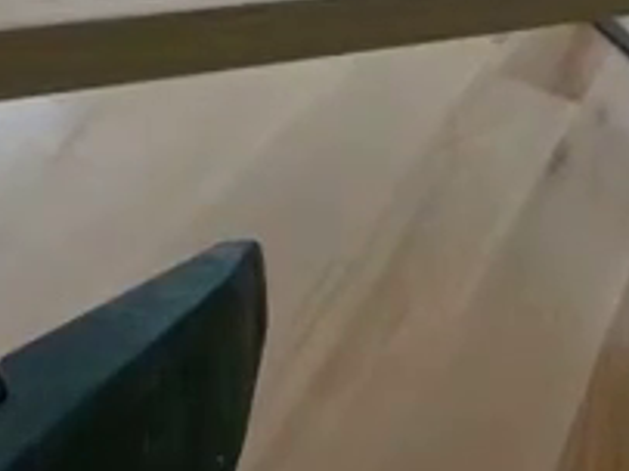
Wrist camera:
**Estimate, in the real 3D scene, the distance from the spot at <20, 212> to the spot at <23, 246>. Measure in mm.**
16 millimetres.

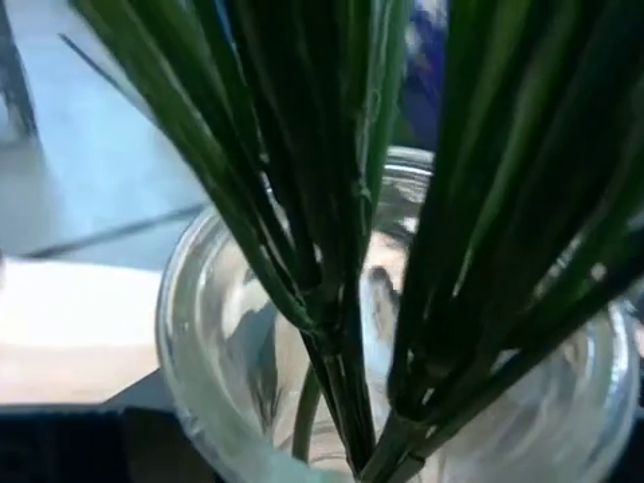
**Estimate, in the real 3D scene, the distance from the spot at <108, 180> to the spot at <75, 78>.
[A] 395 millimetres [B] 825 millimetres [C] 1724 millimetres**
C

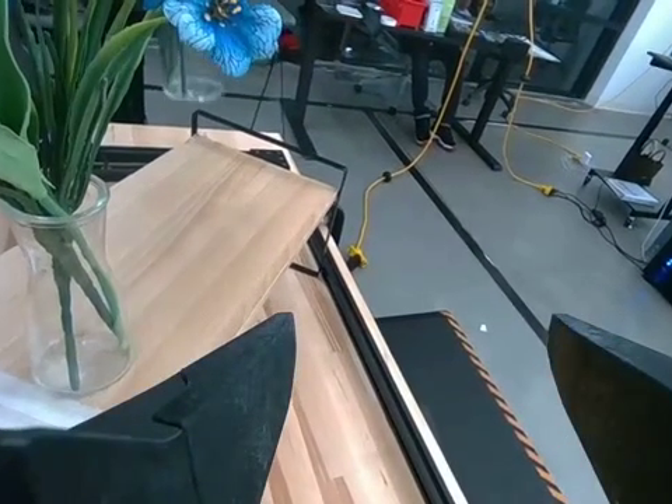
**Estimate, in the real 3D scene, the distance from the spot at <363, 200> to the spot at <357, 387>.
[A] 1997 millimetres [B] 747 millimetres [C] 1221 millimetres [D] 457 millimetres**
A

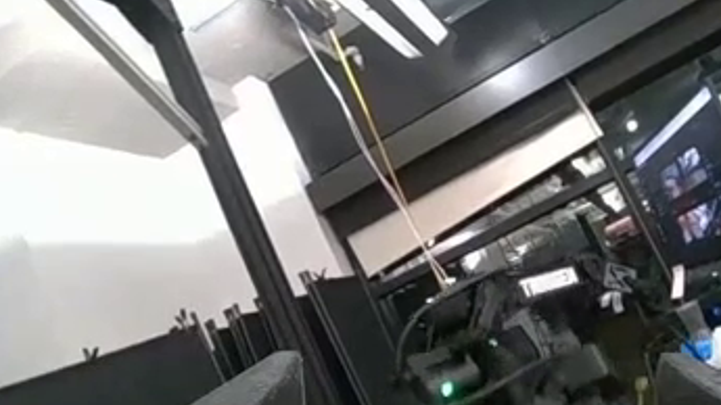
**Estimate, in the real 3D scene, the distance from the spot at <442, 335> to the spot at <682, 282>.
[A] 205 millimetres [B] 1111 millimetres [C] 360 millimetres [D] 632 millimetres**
B

